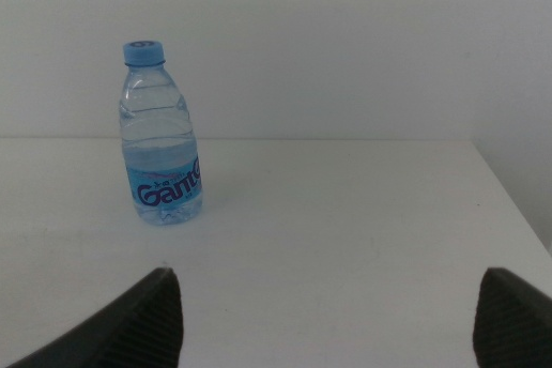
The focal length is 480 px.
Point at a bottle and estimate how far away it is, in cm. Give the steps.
Location: (157, 134)
Opposite edges: (146, 41), (168, 222)
Apparent span = sqrt((168 - 146)^2 + (222 - 41)^2) = 182 px
Physical span: about 16.4 cm
Distance = focal length * physical span / apparent span = 480 * 16.4 / 182 = 43.3 cm
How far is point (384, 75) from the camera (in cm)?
60.2
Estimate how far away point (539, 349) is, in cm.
9.0
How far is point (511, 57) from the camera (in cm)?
58.7
